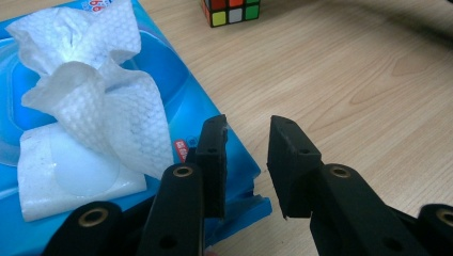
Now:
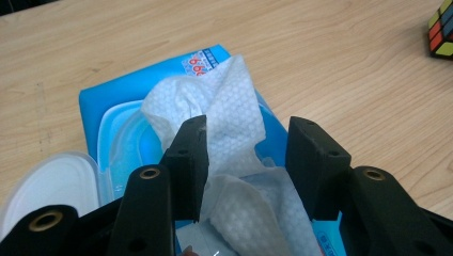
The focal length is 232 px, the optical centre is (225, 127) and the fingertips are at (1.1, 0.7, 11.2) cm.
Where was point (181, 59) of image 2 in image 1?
[82, 1]
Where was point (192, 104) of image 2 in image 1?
[74, 29]
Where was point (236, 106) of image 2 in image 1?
[114, 27]
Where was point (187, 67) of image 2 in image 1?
[86, 7]
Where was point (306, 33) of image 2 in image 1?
out of view
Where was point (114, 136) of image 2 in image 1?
out of view
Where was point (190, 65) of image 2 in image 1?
[90, 6]
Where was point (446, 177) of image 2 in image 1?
[347, 109]
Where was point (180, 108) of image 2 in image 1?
[59, 33]
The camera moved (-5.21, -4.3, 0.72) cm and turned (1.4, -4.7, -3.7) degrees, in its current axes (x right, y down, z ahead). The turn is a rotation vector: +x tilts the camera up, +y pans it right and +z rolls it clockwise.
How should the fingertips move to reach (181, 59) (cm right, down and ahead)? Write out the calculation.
In image 1: (82, 1)
Lens distortion: small
With the camera's turn undone = (82, 1) rotated by (-1.4, 4.7, 3.7) degrees = (116, 6)
Shift in x = 116 - 181 = -65 px
Pixels from centre = 116 - 225 = -109 px
Depth = (focal length * move right - pixels from centre * move ahead) / shift = (232 * (-5.21) - (-109) * 0.72) / (-65) = (-1208.72 - (-78.48)) / (-65) = -1130.24 / (-65) = 17.4 cm
Right of the camera = (x - centre x) * depth / focal length = (181 - 225) * 17.4 / 232 = -3.3 cm
Down from the camera = (y - centre y) * depth / focal length = (59 - 127) * 17.4 / 232 = -5.1 cm
Offset = (right, down, depth) - fingertips = (-3.3, -5.1, 17.4) - (1.1, 0.7, 11.2) = (-4.4, -5.8, 6.2) cm
If I closed now, would that point be between the fingertips? no
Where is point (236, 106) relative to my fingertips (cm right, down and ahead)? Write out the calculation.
In image 1: (114, 27)
Lens distortion: small
With the camera's turn undone = (114, 27) rotated by (-1.4, 4.7, 3.7) degrees = (144, 31)
Shift in x = 144 - 236 = -92 px
Pixels from centre = 144 - 225 = -81 px
Depth = (focal length * move right - pixels from centre * move ahead) / shift = (232 * (-5.21) - (-81) * 0.72) / (-92) = (-1208.72 - (-58.32)) / (-92) = -1150.4 / (-92) = 12.5 cm
Right of the camera = (x - centre x) * depth / focal length = (236 - 225) * 12.5 / 232 = 0.6 cm
Down from the camera = (y - centre y) * depth / focal length = (106 - 127) * 12.5 / 232 = -1.1 cm
Offset = (right, down, depth) - fingertips = (0.6, -1.1, 12.5) - (1.1, 0.7, 11.2) = (-0.5, -1.8, 1.3) cm
If I closed now, would that point be between the fingertips? no
